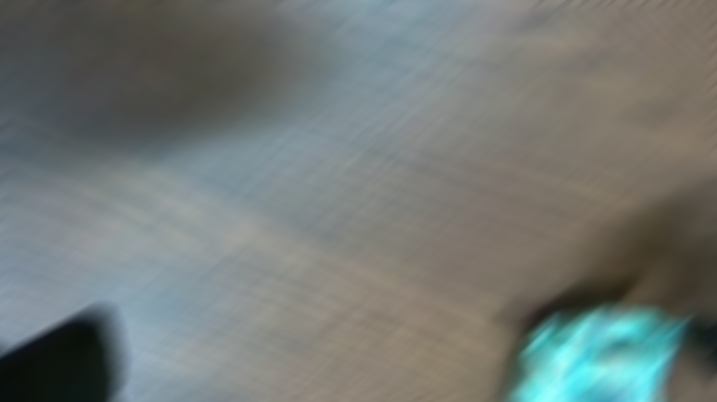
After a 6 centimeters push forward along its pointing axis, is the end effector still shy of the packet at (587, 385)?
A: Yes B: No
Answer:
A
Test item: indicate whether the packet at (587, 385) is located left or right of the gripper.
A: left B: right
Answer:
B
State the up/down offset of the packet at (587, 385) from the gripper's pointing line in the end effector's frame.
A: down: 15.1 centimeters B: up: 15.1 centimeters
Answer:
A
